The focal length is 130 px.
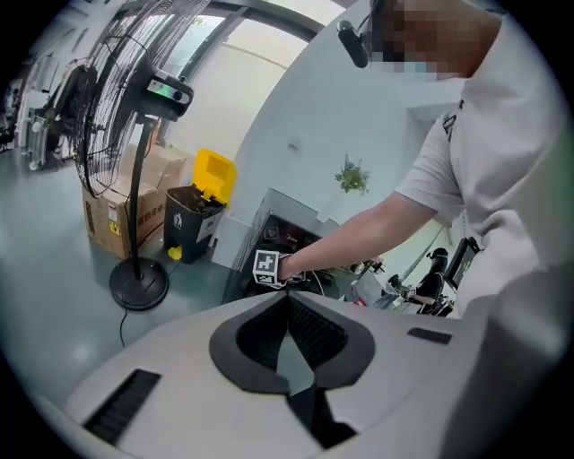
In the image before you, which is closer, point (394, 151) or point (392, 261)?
point (394, 151)

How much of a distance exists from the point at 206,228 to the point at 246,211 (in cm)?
34.2

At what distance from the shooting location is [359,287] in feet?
5.107

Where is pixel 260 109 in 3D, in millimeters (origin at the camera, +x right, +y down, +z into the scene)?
(-192, -892, 804)

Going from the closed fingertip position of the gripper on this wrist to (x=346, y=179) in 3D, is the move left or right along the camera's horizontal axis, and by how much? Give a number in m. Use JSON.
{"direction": "right", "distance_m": 0.288}

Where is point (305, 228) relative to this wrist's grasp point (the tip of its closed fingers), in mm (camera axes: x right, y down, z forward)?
(58, -59, 362)

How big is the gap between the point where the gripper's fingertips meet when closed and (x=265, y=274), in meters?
0.252

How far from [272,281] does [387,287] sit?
5.440 feet

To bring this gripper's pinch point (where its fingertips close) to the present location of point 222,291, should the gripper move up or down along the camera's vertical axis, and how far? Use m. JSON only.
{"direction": "down", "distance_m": 0.431}

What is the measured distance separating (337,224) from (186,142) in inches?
63.55

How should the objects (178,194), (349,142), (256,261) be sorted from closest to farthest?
(256,261), (178,194), (349,142)

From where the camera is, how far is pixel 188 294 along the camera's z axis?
771 mm

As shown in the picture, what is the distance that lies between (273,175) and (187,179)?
91.7cm

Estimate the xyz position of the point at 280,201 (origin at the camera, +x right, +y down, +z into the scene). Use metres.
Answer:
(-0.030, -0.137, 0.645)

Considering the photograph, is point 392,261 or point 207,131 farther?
point 392,261

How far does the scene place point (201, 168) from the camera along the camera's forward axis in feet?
3.049

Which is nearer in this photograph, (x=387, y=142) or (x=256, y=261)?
(x=256, y=261)

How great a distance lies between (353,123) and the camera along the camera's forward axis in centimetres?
89.8

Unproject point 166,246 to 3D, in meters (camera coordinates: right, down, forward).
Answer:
(-1.008, 0.138, 0.918)

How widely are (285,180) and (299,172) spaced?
0.127m

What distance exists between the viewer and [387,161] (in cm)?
106.8

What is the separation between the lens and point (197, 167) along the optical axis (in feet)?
3.006

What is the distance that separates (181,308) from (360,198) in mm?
1697

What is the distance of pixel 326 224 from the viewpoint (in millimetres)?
724

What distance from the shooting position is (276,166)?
998 mm

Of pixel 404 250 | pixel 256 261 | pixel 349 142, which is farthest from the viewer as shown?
pixel 404 250

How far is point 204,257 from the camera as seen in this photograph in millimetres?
1115
